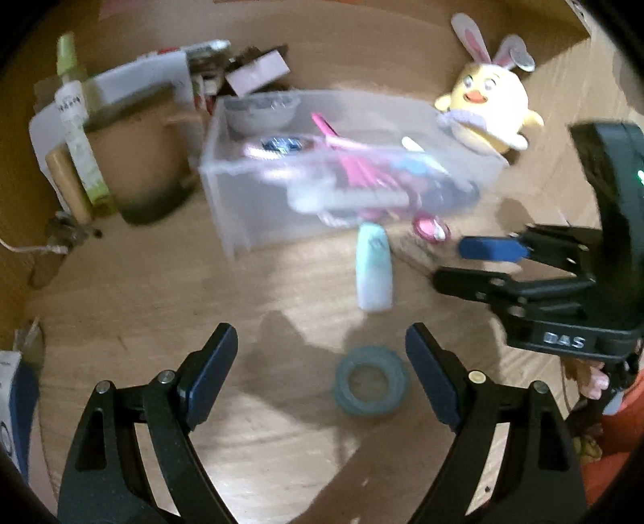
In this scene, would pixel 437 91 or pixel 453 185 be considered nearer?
pixel 453 185

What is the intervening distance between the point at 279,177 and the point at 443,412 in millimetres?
136

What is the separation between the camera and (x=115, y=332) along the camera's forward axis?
126 millimetres

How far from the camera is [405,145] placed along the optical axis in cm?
30.0

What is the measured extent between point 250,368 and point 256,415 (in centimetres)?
2.8

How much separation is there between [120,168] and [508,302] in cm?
27.3

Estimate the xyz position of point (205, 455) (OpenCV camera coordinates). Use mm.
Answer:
(-63, 106, 91)

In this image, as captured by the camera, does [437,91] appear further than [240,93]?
Yes

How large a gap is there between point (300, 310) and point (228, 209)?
7.7cm

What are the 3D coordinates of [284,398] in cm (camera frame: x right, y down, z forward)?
(-2.0, 7.5, 11.8)

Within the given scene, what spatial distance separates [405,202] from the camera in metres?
0.19

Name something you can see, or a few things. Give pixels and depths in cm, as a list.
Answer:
- worktop (161, 306): 14.4 cm
- teal tape roll (369, 381): 12.7 cm
- chick plush (487, 107): 26.9 cm

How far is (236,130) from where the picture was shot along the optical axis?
0.24 m

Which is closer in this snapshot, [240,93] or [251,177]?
[251,177]

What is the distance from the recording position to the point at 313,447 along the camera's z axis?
4.03 inches

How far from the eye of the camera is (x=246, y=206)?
14.2 cm

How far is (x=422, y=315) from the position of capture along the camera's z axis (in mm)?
156

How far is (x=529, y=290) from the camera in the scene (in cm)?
9.0
